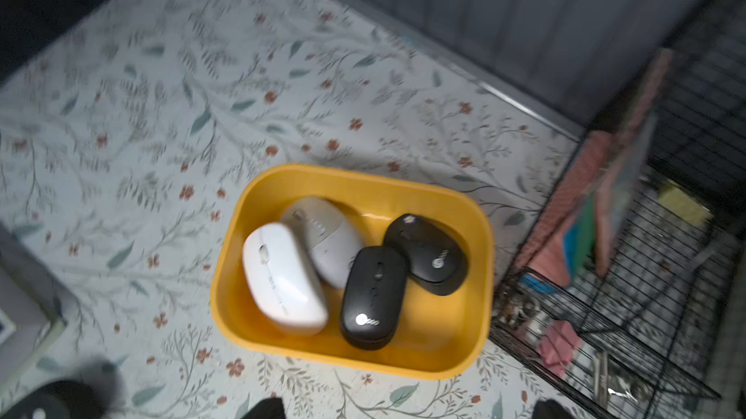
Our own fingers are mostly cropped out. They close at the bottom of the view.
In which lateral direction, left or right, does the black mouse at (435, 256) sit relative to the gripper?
right

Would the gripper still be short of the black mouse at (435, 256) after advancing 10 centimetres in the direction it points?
yes

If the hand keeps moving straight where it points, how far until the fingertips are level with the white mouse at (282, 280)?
7 inches

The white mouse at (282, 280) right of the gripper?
no

